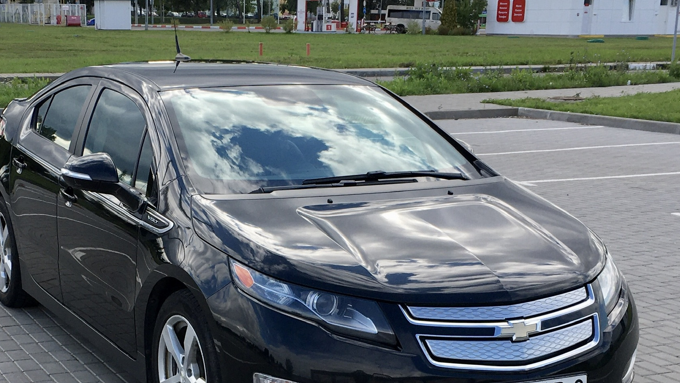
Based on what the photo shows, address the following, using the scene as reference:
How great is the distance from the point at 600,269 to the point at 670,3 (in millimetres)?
71568

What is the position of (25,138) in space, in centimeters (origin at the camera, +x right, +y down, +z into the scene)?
(-189, -32, 504)

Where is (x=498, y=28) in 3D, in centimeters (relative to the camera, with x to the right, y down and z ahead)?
(1351, -1389, 7143)

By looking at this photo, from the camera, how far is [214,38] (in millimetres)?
49153

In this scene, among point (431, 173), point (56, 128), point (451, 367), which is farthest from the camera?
point (56, 128)

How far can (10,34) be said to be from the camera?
5235cm

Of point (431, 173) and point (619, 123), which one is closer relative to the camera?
point (431, 173)

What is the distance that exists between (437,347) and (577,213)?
6055mm

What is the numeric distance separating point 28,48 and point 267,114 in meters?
35.1

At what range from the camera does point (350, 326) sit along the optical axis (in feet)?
9.20

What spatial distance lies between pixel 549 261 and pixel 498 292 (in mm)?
391

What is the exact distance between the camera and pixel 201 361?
3163mm

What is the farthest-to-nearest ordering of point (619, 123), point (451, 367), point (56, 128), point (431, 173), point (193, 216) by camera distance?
point (619, 123), point (56, 128), point (431, 173), point (193, 216), point (451, 367)

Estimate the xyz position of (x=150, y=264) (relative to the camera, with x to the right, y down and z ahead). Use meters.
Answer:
(-0.77, 0.30, 3.41)

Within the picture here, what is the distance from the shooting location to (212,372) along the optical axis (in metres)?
3.03

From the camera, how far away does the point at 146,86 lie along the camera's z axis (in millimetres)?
4088

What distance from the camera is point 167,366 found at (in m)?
3.43

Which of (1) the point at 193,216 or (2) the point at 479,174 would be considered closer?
(1) the point at 193,216

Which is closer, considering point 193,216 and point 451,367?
point 451,367

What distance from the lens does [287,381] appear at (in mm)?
2809

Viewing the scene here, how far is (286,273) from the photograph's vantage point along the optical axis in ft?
9.64

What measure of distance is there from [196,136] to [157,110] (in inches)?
9.9

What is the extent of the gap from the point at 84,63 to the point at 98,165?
2379cm
